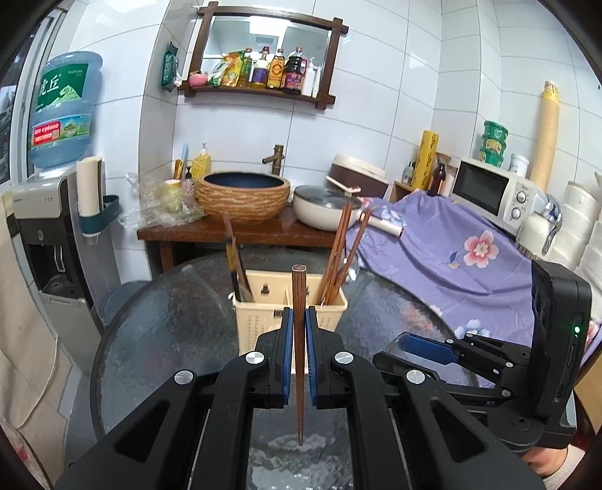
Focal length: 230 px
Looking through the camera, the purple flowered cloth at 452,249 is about 84.4 centimetres away.
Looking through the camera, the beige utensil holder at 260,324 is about 28.1 centimetres away.
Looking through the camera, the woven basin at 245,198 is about 75.9 centimetres away.
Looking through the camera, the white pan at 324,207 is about 82.6 centimetres away.
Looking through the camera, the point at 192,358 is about 33.5 centimetres away.
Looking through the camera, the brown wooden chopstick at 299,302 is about 12.2 centimetres away.
